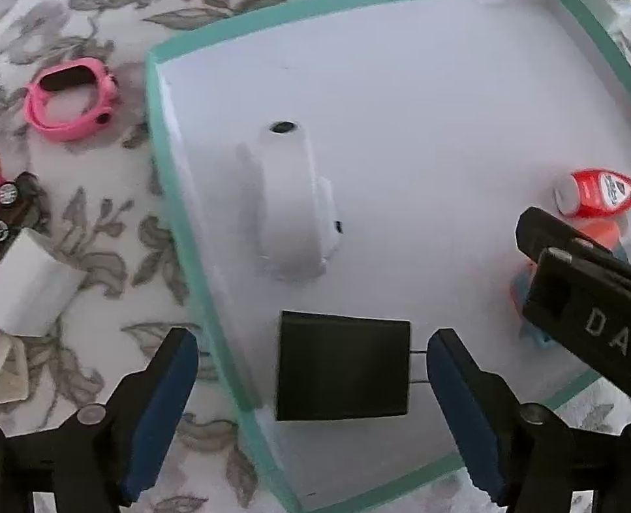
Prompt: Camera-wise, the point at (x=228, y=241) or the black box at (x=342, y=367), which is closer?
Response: black box at (x=342, y=367)

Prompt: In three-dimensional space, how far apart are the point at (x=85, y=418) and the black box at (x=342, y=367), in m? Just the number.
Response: 0.094

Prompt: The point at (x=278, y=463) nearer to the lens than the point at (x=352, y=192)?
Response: yes

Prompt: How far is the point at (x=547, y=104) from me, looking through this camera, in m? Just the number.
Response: 0.204

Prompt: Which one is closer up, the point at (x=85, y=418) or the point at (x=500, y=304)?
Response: point at (x=85, y=418)

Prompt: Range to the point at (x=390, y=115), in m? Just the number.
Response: 0.197

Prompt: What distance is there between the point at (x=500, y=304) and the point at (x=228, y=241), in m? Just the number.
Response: 0.133

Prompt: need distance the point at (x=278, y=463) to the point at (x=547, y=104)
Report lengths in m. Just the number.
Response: 0.248

